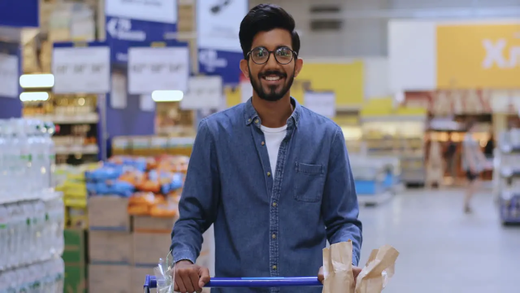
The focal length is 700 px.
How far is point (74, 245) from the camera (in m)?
5.773
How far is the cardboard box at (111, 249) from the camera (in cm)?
568.0
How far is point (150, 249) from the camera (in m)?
5.570
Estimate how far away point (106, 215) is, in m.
5.660
